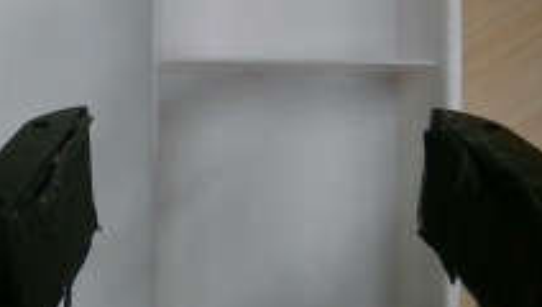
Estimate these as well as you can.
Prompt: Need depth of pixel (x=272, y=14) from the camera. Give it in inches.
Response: 6.6 in

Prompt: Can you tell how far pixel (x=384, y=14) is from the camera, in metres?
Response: 0.175 m

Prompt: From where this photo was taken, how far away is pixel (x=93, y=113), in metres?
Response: 0.160 m

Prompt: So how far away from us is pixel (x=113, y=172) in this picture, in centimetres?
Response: 16.2 cm

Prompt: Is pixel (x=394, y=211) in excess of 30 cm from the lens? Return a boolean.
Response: false

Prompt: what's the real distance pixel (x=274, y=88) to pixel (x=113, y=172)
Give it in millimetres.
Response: 55 mm

